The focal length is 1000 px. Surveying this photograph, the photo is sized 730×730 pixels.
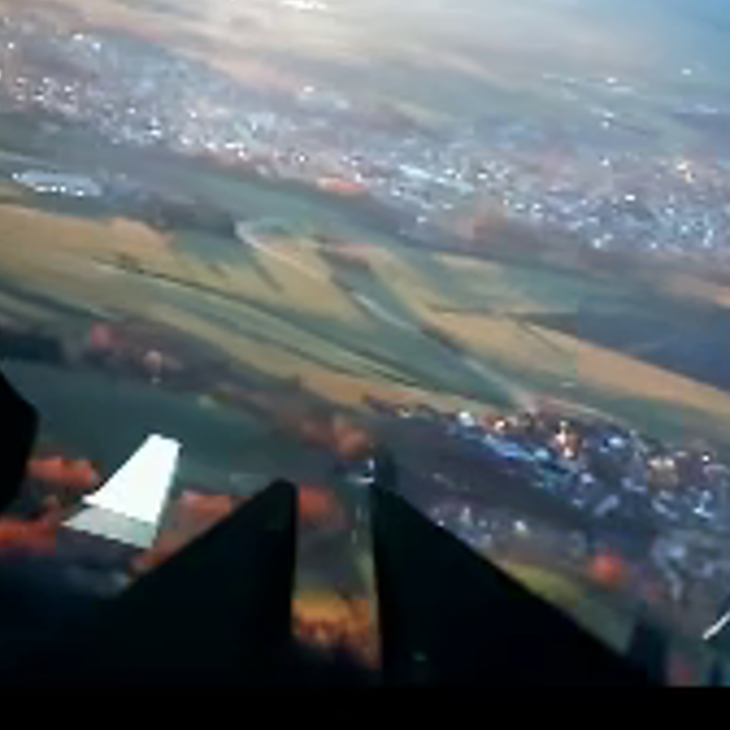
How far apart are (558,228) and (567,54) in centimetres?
8.3

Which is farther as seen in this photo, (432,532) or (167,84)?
(167,84)

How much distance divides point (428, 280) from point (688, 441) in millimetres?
142

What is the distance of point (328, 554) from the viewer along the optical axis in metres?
0.471

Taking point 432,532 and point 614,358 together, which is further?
point 614,358

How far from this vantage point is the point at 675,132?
47.7cm

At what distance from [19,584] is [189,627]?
398 millimetres

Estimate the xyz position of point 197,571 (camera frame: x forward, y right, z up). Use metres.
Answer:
(0.125, -0.021, -0.026)

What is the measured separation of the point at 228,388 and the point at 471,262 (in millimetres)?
131

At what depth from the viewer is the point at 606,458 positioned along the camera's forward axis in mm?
473

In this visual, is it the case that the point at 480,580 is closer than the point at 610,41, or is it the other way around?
the point at 480,580

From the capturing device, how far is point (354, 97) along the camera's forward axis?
481 millimetres

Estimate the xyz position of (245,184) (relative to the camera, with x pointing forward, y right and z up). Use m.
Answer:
(0.480, -0.058, 0.087)

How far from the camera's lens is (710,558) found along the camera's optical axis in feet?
1.534

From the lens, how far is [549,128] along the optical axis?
1.571 ft

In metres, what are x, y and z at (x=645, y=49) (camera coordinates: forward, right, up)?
(0.478, 0.131, 0.148)

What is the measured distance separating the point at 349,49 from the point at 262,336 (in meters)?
0.144

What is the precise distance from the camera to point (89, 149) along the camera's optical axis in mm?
481

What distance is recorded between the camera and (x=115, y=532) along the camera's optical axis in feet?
1.549

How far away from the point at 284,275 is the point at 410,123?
0.094 m

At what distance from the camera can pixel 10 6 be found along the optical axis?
48.4cm
